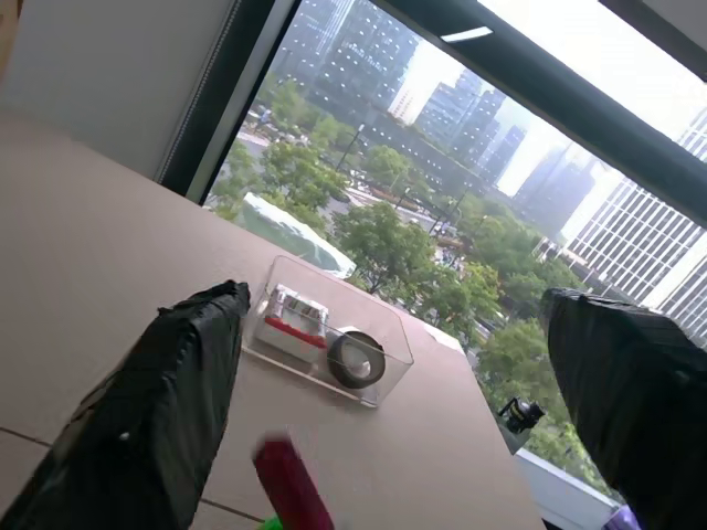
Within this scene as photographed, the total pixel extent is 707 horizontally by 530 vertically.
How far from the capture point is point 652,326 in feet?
0.24

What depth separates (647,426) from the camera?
67 mm

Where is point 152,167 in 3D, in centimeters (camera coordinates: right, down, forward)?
(-36.1, -18.0, 80.3)

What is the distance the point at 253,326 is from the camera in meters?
0.40

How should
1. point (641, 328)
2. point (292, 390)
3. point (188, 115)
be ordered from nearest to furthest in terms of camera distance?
point (641, 328) < point (292, 390) < point (188, 115)

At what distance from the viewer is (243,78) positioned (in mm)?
884

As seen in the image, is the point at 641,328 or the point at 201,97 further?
the point at 201,97

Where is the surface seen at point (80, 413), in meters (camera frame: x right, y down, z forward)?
(-0.038, 0.021, 0.061)

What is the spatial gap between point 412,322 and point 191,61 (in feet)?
1.94

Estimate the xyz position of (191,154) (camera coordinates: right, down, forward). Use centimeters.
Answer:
(-30.3, -21.4, 84.1)

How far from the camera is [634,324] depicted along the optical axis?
0.239 feet

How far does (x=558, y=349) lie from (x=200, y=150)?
868mm

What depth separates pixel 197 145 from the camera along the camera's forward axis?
2.756 ft

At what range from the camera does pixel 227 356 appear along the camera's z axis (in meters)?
0.09

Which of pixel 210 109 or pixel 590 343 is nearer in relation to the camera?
pixel 590 343

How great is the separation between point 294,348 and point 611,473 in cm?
35.1

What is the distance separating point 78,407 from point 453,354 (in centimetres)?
68.9

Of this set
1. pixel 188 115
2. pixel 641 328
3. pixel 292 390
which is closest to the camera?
pixel 641 328

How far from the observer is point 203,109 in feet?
2.70

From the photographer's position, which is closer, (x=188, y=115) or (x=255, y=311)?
(x=255, y=311)

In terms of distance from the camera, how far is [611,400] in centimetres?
7.4
